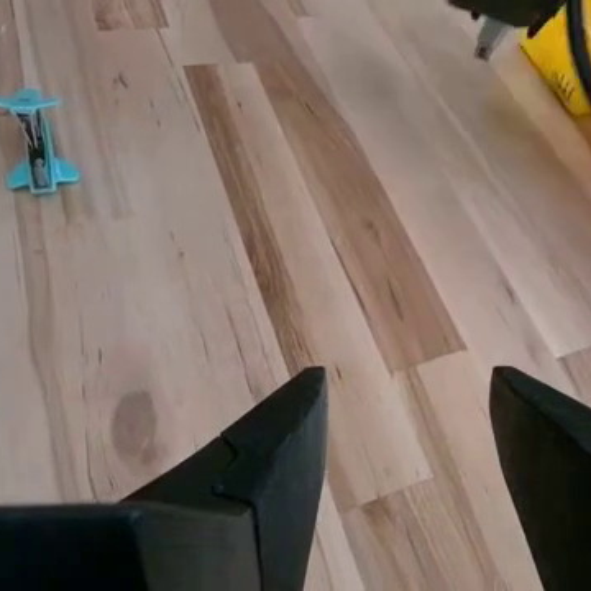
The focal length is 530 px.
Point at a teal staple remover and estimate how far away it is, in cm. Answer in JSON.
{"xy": [45, 171], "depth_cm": 26.0}
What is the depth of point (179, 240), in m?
0.262
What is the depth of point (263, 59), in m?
0.351
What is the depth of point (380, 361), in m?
0.250
